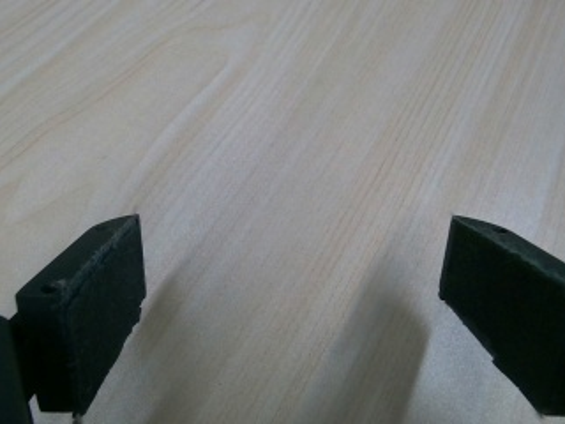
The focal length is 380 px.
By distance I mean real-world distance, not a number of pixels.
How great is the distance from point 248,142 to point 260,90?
0.024 metres

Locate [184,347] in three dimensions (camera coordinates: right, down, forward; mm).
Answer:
(-27, 37, 103)

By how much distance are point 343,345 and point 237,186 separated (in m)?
0.059

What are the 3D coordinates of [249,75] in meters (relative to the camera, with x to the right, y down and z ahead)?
(-0.013, -0.053, 0.148)

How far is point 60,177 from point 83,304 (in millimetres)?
74

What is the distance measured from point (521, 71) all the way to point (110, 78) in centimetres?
16.2

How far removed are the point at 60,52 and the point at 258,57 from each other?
7.9 centimetres

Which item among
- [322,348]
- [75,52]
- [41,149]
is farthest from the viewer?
[75,52]

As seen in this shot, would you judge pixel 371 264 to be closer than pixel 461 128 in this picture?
Yes

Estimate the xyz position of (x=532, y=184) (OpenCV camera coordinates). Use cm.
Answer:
(8.5, -0.9, 13.5)

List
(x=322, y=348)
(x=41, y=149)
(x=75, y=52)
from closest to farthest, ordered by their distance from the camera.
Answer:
1. (x=322, y=348)
2. (x=41, y=149)
3. (x=75, y=52)

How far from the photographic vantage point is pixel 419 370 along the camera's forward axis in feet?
0.347

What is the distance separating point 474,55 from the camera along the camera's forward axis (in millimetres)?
161

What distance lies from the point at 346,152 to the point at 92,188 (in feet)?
0.284

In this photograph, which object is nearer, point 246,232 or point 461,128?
point 246,232

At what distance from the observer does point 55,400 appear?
64 millimetres

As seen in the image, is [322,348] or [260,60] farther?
[260,60]

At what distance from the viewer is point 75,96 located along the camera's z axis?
13.8 cm

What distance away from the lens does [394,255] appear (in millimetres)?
120

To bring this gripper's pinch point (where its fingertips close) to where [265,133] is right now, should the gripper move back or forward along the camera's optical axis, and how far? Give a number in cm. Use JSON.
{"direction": "forward", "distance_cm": 2.2}

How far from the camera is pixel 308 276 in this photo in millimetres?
115

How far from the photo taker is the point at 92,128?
0.132m

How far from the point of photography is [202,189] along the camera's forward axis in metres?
0.125

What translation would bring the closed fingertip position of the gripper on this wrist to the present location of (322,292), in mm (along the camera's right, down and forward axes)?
(9, 16, -1)

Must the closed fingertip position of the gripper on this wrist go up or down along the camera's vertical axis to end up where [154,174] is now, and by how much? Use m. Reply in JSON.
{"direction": "up", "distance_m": 0.020}

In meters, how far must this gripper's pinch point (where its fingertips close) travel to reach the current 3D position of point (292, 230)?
0.007

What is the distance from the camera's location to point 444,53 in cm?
16.0
